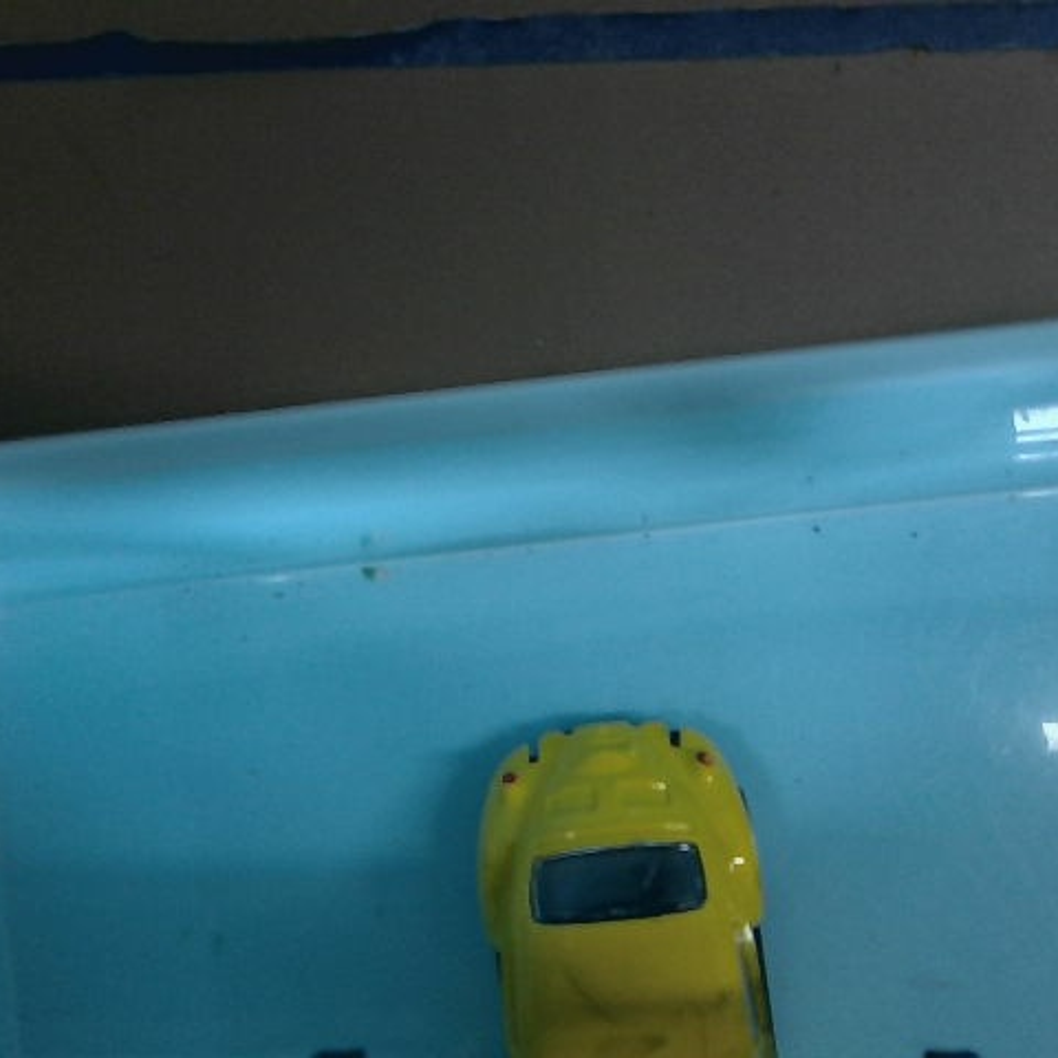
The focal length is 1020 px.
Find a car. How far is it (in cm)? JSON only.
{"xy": [618, 847], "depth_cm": 15.9}
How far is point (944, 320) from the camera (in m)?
0.19
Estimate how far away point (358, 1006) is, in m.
0.19
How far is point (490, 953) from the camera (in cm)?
18.9
